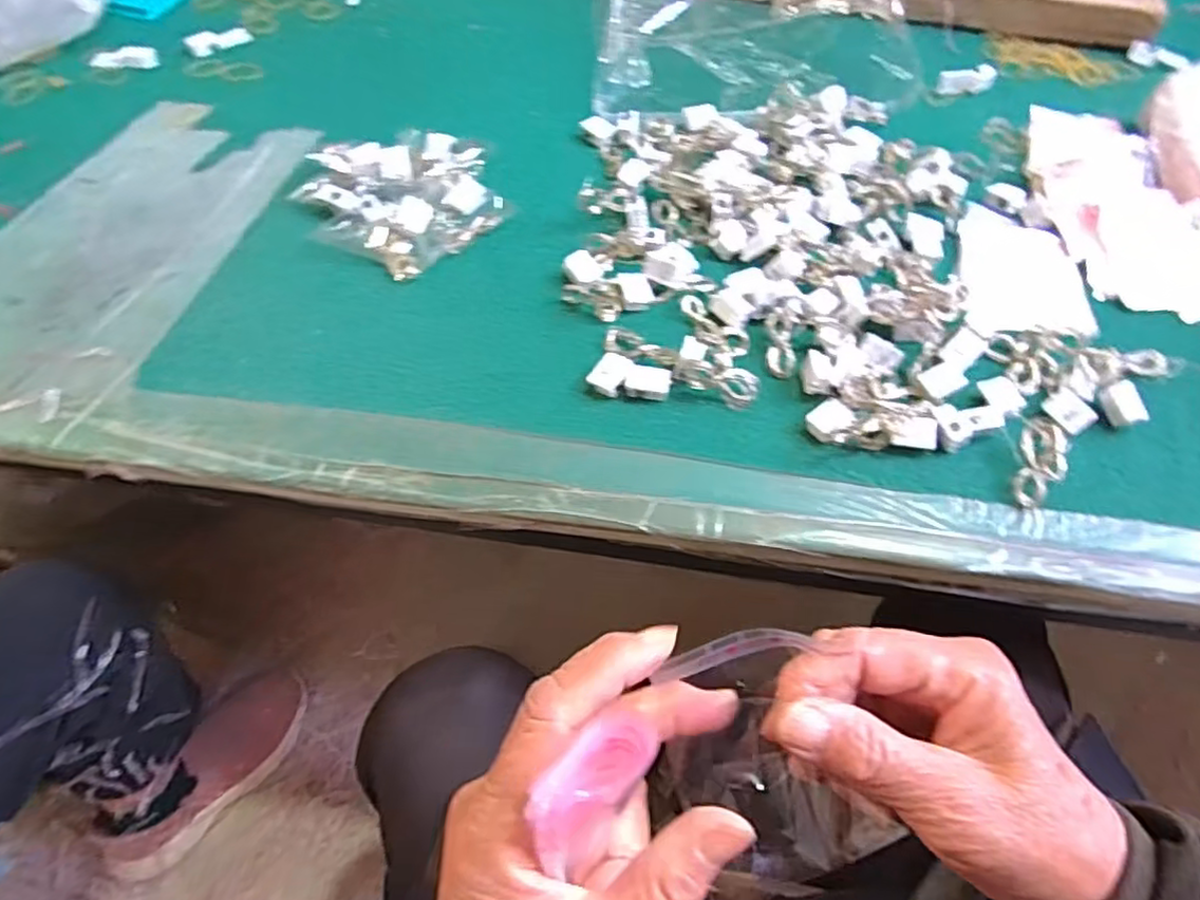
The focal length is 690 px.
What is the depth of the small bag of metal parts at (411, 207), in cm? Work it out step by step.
Endpoints: (293, 201), (505, 201)
Real span ≈ 17.2 cm
Span in the image = 505 - 293 = 212 px
Distance = focal length · real span / span in the image = 690 · 17.2 / 212 = 56.0 cm
